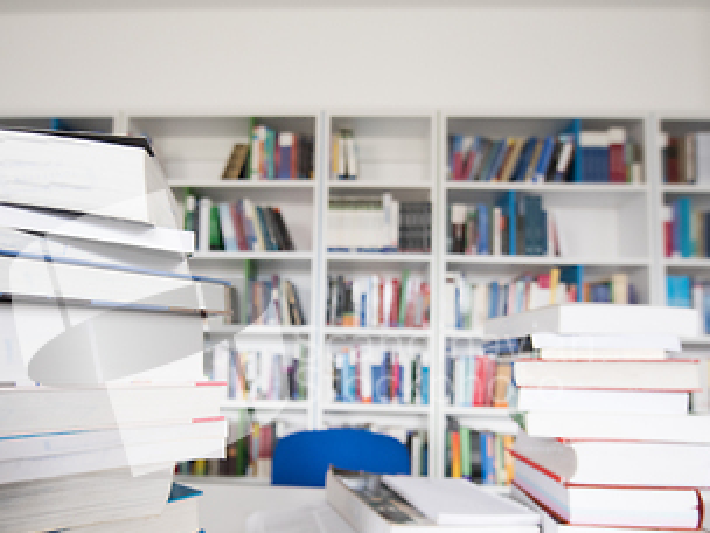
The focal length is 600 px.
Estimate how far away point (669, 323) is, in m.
0.602
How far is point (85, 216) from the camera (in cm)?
42.7
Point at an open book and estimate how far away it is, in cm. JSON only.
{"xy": [393, 527], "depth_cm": 61.1}
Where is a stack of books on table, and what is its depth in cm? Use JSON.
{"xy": [615, 452], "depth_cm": 59.0}
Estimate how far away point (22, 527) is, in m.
0.391
